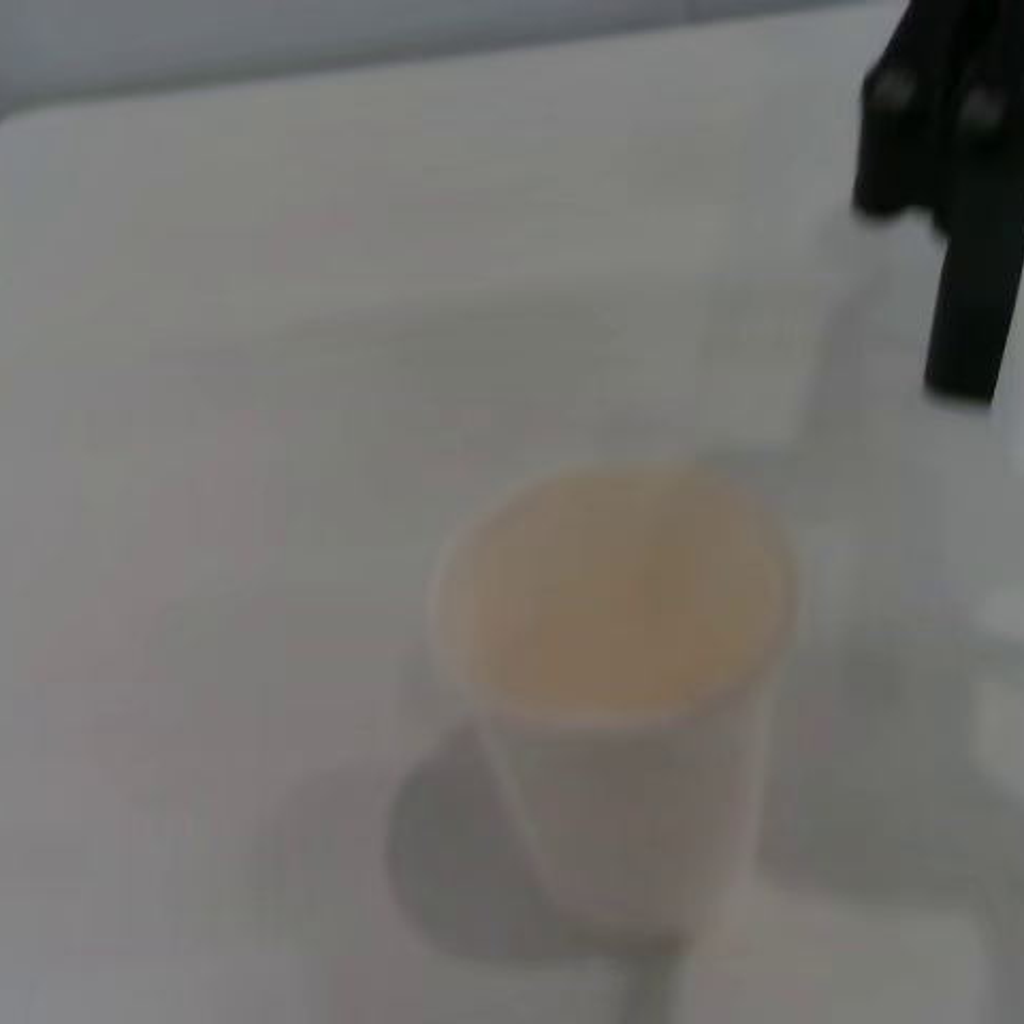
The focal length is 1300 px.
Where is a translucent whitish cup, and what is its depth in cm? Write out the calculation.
Position in the image: (613, 613)
Opposite edges: (561, 908), (635, 469)
Apparent size = √((635 - 561)² + (908 - 469)²) = 445 px
Actual size ≈ 9.8 cm
Distance from the camera = focal length · actual size / apparent size = 1300 · 9.8 / 445 = 28.6 cm
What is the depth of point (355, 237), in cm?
55.7
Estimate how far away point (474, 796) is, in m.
0.318
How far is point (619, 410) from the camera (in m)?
0.437
